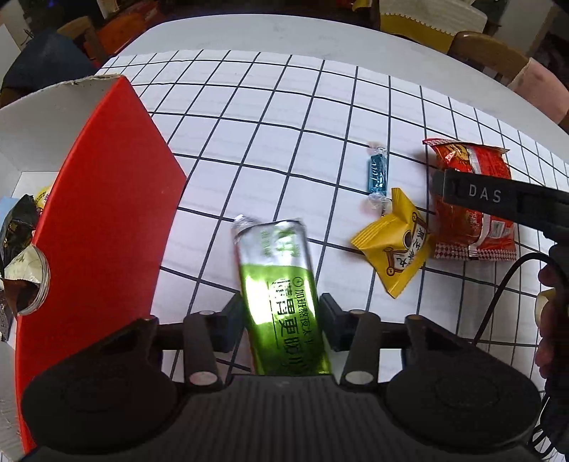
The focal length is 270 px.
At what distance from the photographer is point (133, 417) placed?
41 mm

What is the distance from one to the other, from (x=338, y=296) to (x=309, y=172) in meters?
0.09

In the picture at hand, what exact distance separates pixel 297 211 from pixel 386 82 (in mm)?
187

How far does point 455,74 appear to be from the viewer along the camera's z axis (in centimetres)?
25.3

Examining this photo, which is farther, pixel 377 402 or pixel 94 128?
pixel 94 128

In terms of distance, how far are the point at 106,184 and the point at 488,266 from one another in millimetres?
266

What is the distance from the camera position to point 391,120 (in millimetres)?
217

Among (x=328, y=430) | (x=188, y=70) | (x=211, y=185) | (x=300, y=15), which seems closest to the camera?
(x=328, y=430)

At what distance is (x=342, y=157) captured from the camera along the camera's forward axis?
0.20 m

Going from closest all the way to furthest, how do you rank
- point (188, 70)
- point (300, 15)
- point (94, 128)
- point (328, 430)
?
point (328, 430) → point (94, 128) → point (188, 70) → point (300, 15)

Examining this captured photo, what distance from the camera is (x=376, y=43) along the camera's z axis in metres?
0.27

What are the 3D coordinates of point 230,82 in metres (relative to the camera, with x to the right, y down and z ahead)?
(-0.051, -0.157, 0.236)

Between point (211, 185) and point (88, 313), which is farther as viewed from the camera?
point (211, 185)

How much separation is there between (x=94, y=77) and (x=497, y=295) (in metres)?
0.31

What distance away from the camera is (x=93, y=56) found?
539 mm

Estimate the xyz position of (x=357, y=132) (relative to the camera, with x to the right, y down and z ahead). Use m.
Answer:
(0.065, -0.090, 0.211)

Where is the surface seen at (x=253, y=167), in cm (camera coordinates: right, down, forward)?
(-2.1, -5.3, 19.9)

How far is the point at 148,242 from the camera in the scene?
156 millimetres

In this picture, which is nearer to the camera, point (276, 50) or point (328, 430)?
point (328, 430)

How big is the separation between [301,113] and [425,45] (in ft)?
5.55

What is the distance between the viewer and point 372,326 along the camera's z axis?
8.9 centimetres

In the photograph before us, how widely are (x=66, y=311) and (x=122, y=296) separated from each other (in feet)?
0.15

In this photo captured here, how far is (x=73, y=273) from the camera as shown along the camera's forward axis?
3.58 inches
